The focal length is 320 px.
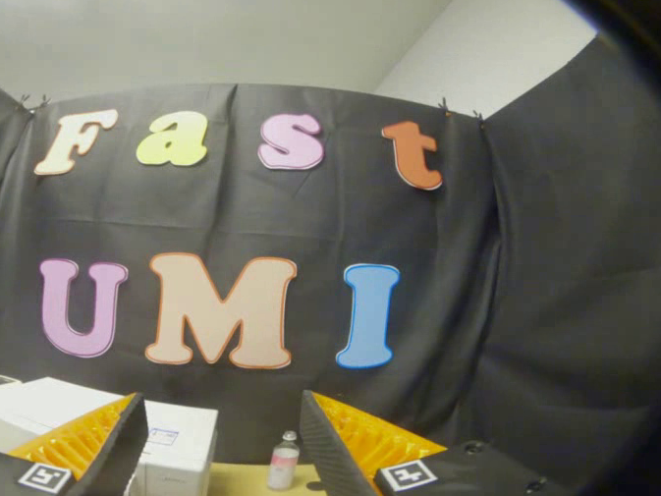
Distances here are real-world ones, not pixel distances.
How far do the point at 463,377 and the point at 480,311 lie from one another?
22.9 cm

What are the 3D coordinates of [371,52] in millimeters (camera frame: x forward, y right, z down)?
(1800, 419, -1499)

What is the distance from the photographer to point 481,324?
879 mm

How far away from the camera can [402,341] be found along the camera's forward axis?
83.7 centimetres

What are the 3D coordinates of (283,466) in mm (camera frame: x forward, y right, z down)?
(551, -58, 551)

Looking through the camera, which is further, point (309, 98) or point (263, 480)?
point (309, 98)

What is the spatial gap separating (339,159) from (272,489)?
103.3 cm

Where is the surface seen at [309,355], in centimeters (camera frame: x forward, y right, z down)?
(76.8, -4.0, 30.8)

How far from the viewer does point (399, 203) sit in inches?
36.86

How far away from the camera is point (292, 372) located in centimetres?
74.5

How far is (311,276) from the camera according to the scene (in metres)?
0.822

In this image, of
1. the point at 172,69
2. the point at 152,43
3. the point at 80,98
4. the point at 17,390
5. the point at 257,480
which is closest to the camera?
the point at 17,390

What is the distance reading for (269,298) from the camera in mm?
780

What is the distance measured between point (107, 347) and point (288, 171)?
76.0 cm

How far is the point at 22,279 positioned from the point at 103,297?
31.5 centimetres

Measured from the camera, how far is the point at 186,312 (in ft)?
2.358

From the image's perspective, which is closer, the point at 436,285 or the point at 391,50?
the point at 436,285

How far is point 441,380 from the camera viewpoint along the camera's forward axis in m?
0.845

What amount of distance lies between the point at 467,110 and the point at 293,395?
1497 millimetres

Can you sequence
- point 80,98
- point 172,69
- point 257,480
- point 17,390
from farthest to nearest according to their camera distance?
point 172,69 → point 80,98 → point 257,480 → point 17,390

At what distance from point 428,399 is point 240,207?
84.4 centimetres

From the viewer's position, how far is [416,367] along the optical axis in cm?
81.7

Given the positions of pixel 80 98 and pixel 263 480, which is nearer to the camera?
pixel 263 480
